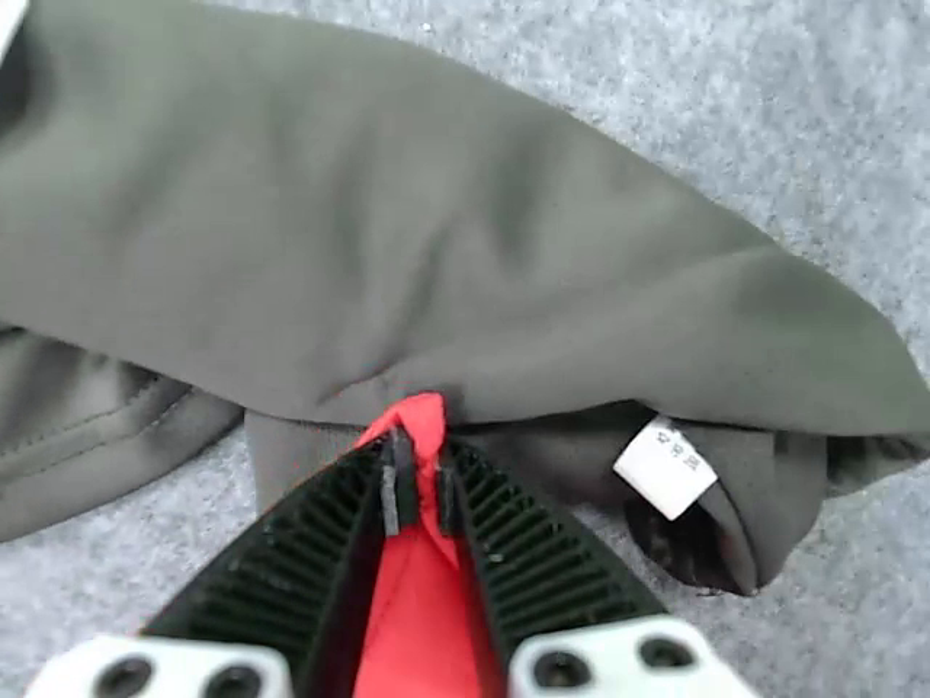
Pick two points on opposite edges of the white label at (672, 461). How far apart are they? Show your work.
Real size ≈ 1.4 cm
Edge pixels: (641, 493), (690, 444)
Size in pixels = √((690 − 641)² + (493 − 444)²) = 69 px
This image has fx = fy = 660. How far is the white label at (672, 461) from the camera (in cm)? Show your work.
Distance = focal length × real size / size in pixels = 660 × 1.4 / 69 = 13.4 cm
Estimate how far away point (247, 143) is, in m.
0.135
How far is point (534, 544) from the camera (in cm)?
9.8
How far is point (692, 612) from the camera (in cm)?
15.8
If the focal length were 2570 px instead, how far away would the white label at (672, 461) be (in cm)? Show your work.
Distance = focal length × real size / size in pixels = 2570 × 1.4 / 69 = 52.1 cm
